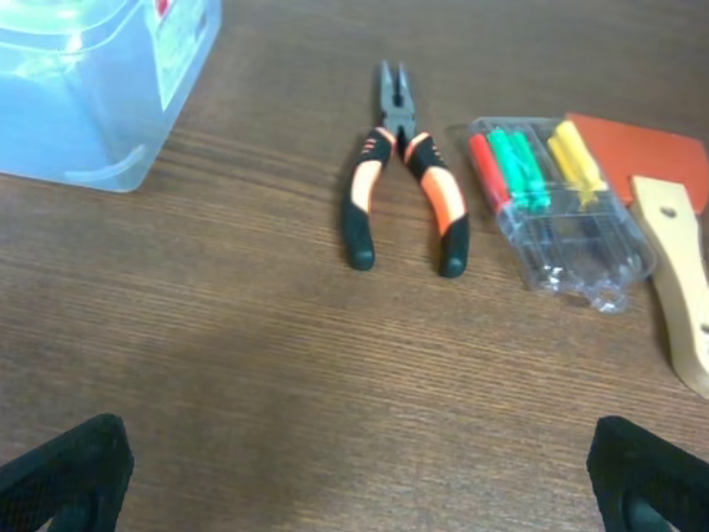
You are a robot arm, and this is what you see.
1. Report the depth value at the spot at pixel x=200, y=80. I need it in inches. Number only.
11.5
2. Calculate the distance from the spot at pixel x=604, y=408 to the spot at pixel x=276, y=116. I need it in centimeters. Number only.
23.3
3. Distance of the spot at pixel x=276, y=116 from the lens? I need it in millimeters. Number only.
286
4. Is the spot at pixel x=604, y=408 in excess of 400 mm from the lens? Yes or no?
no
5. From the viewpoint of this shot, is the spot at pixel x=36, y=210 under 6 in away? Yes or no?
no
